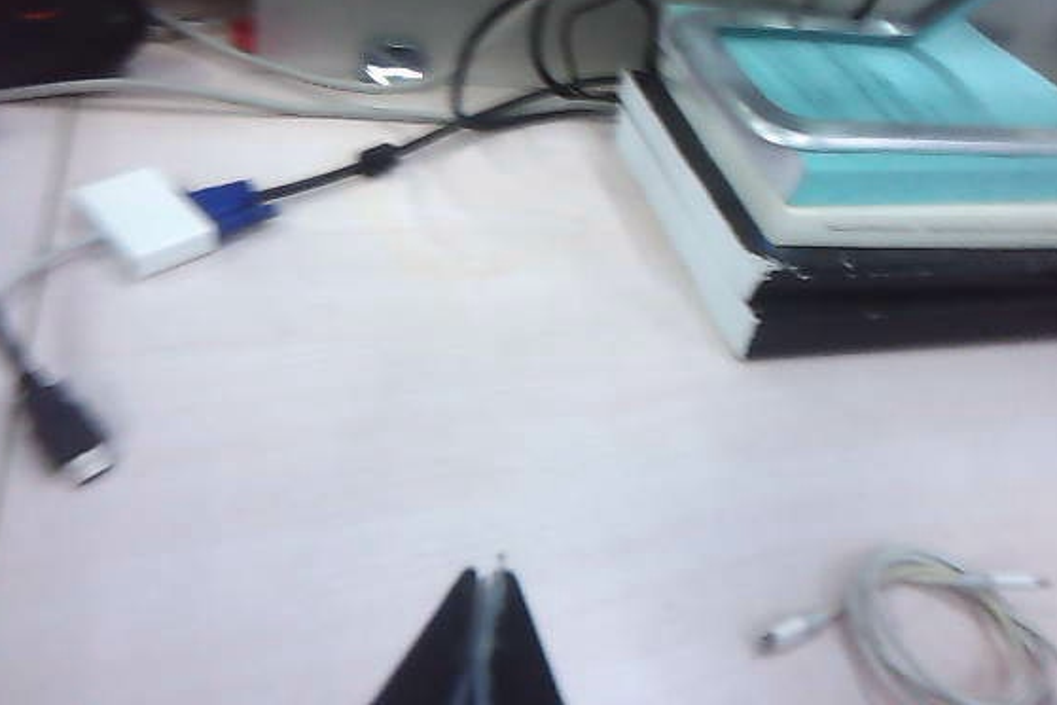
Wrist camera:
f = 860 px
What's the overall length of the black plug located at x=69, y=434?
(A) 72 millimeters (B) 42 millimeters

(B)

How far from the camera would you say the black plug located at x=69, y=434 is?
(A) 318 millimeters (B) 162 millimeters (C) 82 millimeters

(A)

